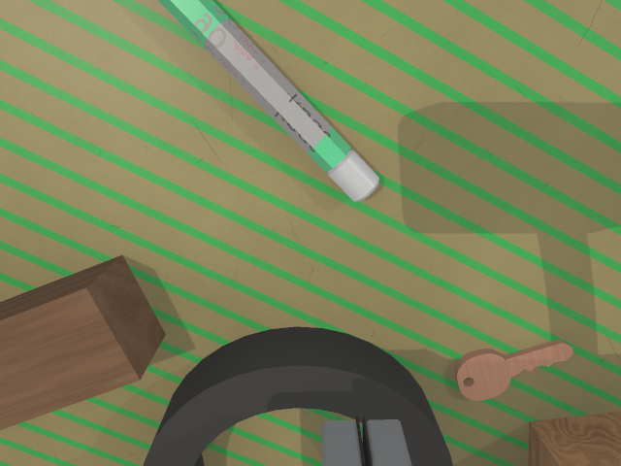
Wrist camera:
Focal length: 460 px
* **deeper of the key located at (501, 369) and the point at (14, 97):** key located at (501, 369)
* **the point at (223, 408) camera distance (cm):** 14
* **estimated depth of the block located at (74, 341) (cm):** 13
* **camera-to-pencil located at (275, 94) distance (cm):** 13
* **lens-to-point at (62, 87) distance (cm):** 14
